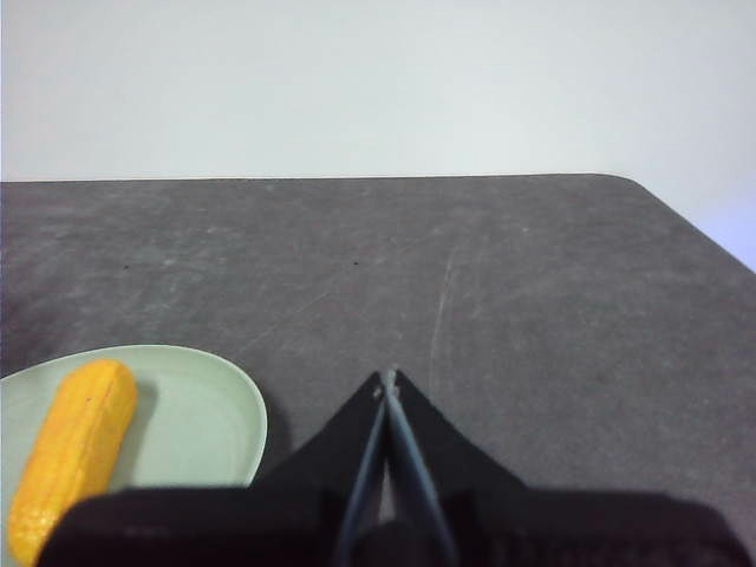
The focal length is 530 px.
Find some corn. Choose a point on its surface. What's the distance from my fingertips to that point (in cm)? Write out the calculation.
Where the fingertips would meet: at (386, 384), depth: about 13.4 cm
Corn: at (75, 454), depth: about 26.1 cm
Forward = object depth - fingertip depth = 26.1 - 13.4 = 12.7 cm
Right of the fingertips: about -15.2 cm
Down from the fingertips: about 5.8 cm
Total distance = sqrt(forward^2 + right^2 + down^2) = sqrt(12.7^2 + (-15.2)^2 + 5.8^2) = 20.6 cm
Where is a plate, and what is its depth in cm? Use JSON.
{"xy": [219, 414], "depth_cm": 33.0}
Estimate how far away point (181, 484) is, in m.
0.287
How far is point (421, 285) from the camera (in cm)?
49.0
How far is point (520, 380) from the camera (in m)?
0.366
